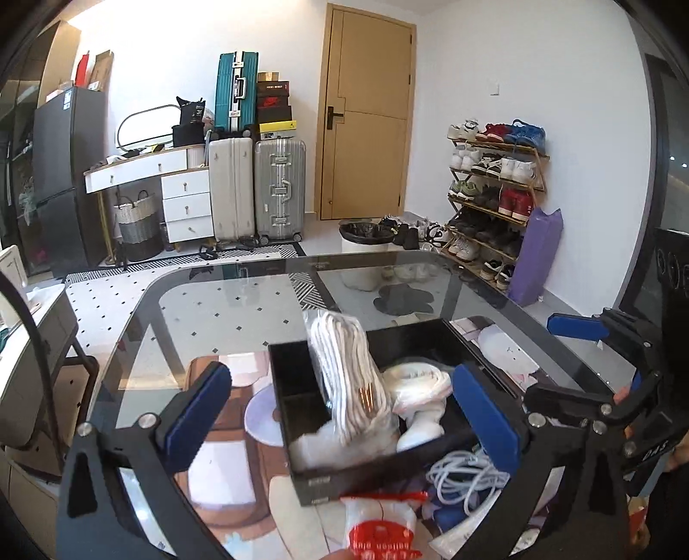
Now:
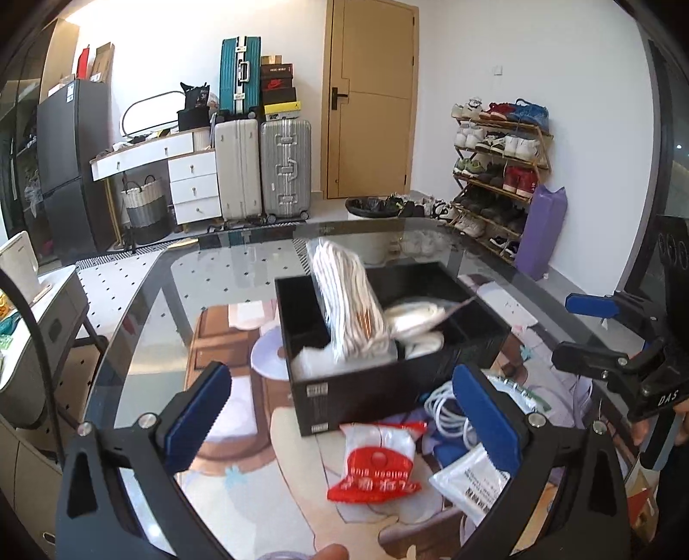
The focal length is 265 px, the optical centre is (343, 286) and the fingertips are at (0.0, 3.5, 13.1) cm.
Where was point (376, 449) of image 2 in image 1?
[377, 522]
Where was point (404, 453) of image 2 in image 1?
[405, 525]
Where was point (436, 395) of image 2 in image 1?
[437, 468]
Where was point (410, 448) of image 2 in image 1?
[410, 519]
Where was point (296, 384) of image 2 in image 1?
[296, 473]
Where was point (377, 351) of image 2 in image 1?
[378, 428]
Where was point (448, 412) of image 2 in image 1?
[450, 481]
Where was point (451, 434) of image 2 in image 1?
[452, 501]
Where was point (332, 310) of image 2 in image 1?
[333, 391]
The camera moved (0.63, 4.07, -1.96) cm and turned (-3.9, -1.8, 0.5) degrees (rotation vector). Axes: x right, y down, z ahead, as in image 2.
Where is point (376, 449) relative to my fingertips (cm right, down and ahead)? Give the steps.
Match in image 1: (377, 522)
Lens distortion: too large to triangulate
Estimated depth: about 15.4 cm
Right of the camera: about 2.2 cm
Down from the camera: about 11.0 cm
Offset = (right, down, depth) - fingertips = (2.2, 11.0, 15.4) - (0.0, 3.5, 13.1) = (2.2, 7.5, 2.3) cm
Between the fingers? no
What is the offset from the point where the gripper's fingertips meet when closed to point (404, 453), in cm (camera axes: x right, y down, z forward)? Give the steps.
Match in image 1: (405, 525)
Lens distortion: too large to triangulate
Estimated depth: about 15.0 cm
Right of the camera: about 4.1 cm
Down from the camera: about 11.3 cm
Offset = (right, down, depth) - fingertips = (4.1, 11.3, 15.0) - (0.0, 3.5, 13.1) = (4.1, 7.8, 1.9) cm
Between the fingers? no
